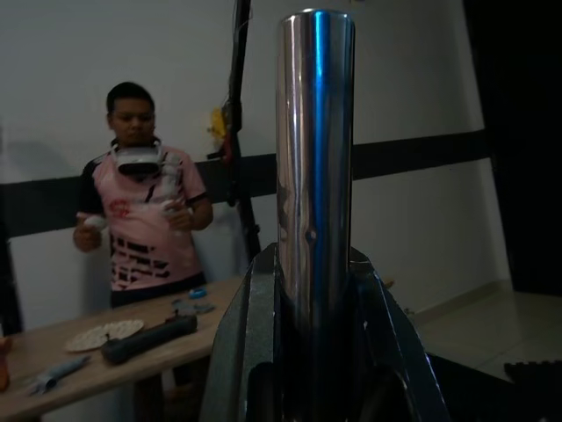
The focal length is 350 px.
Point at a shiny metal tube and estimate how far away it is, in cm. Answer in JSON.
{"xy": [317, 39], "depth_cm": 6.9}
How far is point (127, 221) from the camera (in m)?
1.131
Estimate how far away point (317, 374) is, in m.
0.074
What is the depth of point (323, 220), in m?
0.070
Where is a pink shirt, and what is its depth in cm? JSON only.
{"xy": [153, 255], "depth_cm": 113.2}
